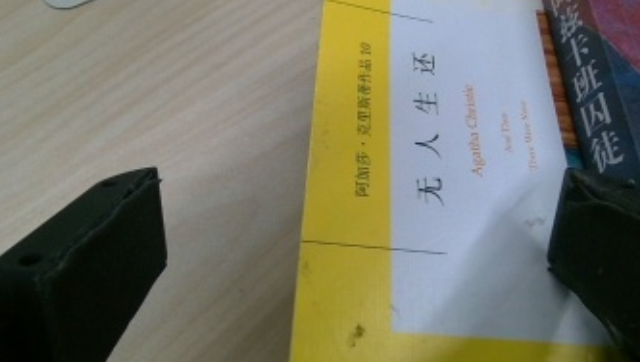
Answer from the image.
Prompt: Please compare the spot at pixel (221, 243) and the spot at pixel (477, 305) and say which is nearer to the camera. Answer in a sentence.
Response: In the depth comparison of the spot at pixel (221, 243) and the spot at pixel (477, 305), the closer one is the spot at pixel (477, 305).

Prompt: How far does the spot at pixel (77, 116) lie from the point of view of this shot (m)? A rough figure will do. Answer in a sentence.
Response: Seen from the camera, the spot at pixel (77, 116) lies at a depth of 0.16 m.

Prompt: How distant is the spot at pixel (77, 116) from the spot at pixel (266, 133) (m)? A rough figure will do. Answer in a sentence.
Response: Between the spot at pixel (266, 133) and the spot at pixel (77, 116), the distance is 0.07 m.

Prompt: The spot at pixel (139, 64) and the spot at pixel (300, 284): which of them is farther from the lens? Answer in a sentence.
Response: Measured from the camera, the farther of the spot at pixel (139, 64) and the spot at pixel (300, 284) is the spot at pixel (139, 64).

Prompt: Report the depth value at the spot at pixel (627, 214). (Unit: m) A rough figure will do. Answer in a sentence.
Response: The depth at the spot at pixel (627, 214) is 0.07 m.

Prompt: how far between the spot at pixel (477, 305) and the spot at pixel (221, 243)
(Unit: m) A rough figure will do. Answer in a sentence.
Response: distance from the spot at pixel (477, 305) to the spot at pixel (221, 243) is roughly 0.09 m

